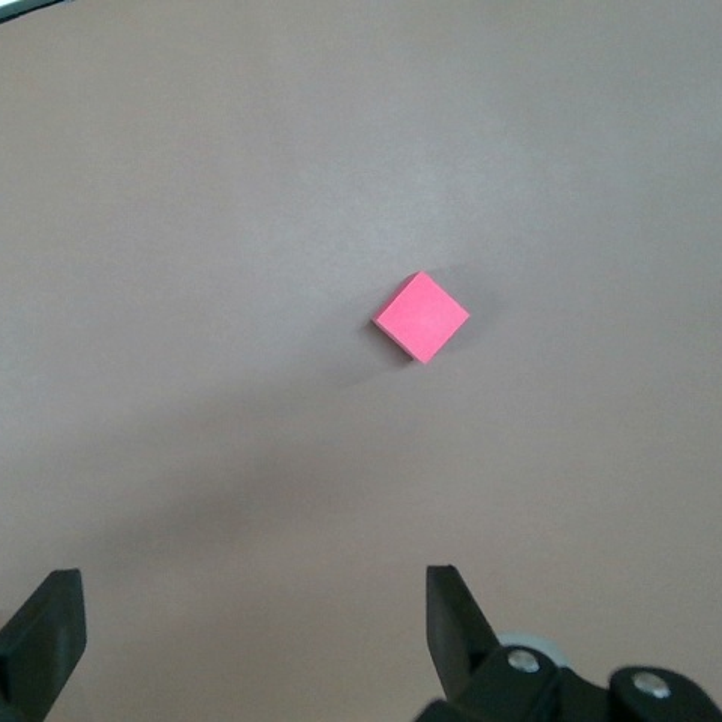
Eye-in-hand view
The pink block located at (420, 316) lies ahead of the gripper tips, along the gripper axis, by thirty-six centimetres.
To line up with the pink block located at (420, 316), the gripper must shift right.
In the wrist camera image, the vertical offset of the pink block located at (420, 316) from the gripper's pointing line is six centimetres up.
